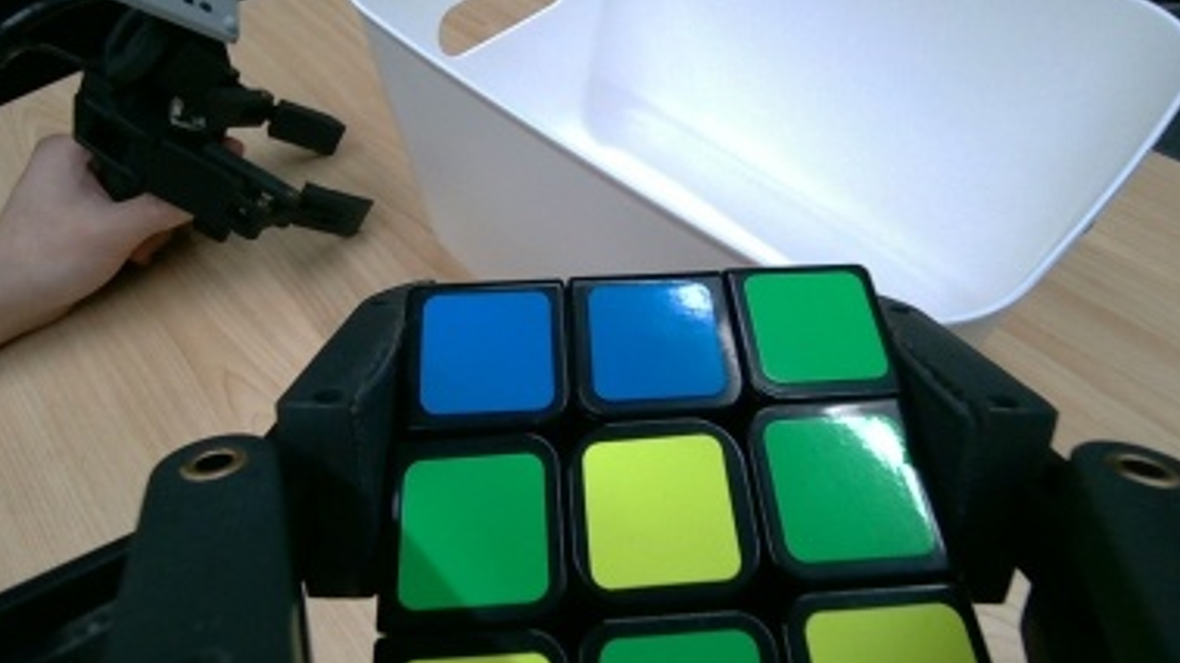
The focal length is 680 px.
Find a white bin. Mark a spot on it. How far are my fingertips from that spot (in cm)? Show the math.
Where the fingertips would meet: at (631, 350), depth ~ 11.2 cm
White bin: at (879, 101), depth ~ 30.6 cm
Ahead = object depth - fingertip depth = 30.6 - 11.2 = 19.4 cm
Right of the fingertips ~ 12.8 cm
Down from the fingertips ~ -10.2 cm
Distance = sqrt(ahead**2 + right**2 + down**2) = sqrt(19.4**2 + 12.8**2 + (-10.2)**2) = 25.4 cm
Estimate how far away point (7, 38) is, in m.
0.29
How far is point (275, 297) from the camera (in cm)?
35.4
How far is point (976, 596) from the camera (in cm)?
7.5
